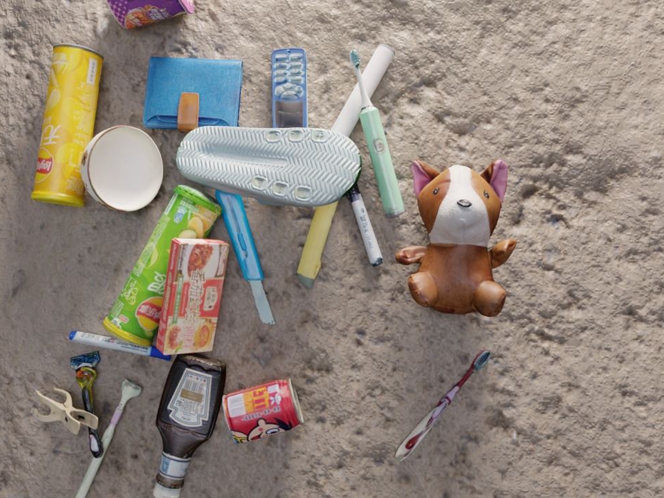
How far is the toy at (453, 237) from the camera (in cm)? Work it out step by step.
Edges: (455, 165), (455, 314)
Real size parallel to the image plane ≈ 18.7 cm
Size in the image = 314 − 165 = 149 px
Focal length ≈ 630 px
Distance = focal length × real size / size in the image = 630 × 18.7 / 149 = 79.1 cm
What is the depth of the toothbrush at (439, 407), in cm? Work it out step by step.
Edges: (489, 350), (397, 459)
Real size parallel to the image plane ≈ 18.7 cm
Size in the image = √((489 − 397)² + (459 − 350)²) = 143 px
Distance = focal length × real size / size in the image = 630 × 18.7 / 143 = 82.4 cm
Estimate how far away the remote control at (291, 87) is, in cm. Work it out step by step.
Edges: (288, 48), (289, 127)
Real size parallel to the image plane ≈ 10.9 cm
Size in the image = √((289 − 288)² + (127 − 48)²) = 79 px
Distance = focal length × real size / size in the image = 630 × 10.9 / 79 = 86.9 cm
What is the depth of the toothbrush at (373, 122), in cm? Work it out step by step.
Edges: (352, 49), (395, 216)
Real size parallel to the image plane ≈ 22.7 cm
Size in the image = √((395 − 352)² + (216 − 49)²) = 172 px
Distance = focal length × real size / size in the image = 630 × 22.7 / 172 = 83.1 cm
